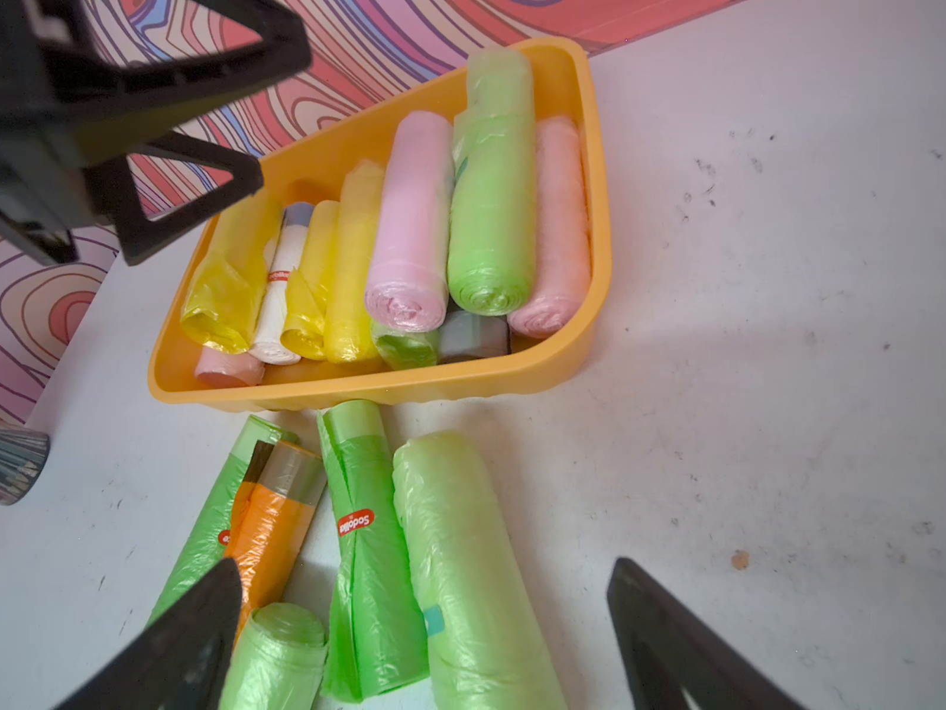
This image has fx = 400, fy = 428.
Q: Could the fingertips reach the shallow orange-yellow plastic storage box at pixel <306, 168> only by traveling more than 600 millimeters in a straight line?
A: Nope.
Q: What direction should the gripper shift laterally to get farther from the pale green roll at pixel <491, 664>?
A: left
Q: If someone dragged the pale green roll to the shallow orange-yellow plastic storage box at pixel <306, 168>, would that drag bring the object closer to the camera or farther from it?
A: farther
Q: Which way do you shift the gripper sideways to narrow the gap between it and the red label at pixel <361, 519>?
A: left
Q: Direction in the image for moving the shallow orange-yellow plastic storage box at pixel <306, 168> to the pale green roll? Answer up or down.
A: down
